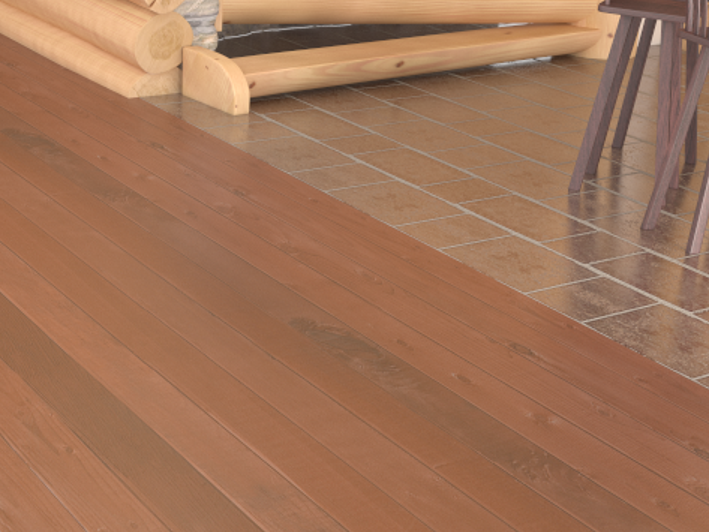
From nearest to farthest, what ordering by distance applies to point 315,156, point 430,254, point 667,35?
point 430,254, point 667,35, point 315,156

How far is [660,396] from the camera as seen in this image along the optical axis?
14.1ft

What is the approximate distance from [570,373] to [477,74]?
433 centimetres

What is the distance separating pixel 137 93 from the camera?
7376mm

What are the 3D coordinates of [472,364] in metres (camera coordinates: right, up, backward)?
(0.39, -0.33, -4.41)

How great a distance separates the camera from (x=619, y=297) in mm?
5069

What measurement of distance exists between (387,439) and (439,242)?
5.74ft

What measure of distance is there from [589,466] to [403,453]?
1.75ft

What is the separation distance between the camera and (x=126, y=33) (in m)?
7.33

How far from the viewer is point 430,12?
8403mm

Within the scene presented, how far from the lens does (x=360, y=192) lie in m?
6.05

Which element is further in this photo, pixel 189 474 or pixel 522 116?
pixel 522 116

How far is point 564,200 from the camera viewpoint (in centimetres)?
615

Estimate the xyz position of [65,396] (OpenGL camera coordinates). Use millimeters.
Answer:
(-880, -396, -3990)

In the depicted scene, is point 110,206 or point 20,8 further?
point 20,8

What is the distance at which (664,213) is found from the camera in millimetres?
6058

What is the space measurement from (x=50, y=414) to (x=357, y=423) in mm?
914

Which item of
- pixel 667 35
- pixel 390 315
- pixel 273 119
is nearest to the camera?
pixel 390 315

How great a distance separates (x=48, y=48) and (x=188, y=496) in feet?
17.0

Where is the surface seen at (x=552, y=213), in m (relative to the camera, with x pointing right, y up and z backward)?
(0.87, 0.23, -5.96)

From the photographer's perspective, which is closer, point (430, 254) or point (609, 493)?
point (609, 493)

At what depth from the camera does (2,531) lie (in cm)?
328

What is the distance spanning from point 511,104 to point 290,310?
3424 mm
